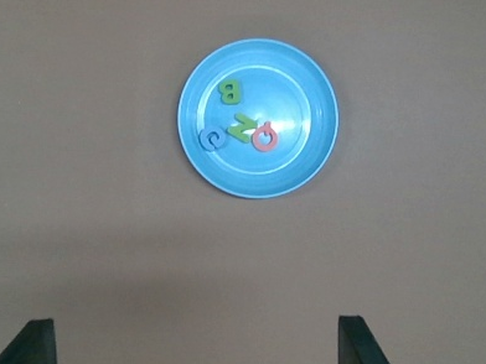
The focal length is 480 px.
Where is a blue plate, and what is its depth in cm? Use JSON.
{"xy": [305, 93], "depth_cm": 60.8}
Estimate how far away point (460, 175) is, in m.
0.616
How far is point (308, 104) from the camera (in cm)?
60.8
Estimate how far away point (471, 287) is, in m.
0.610
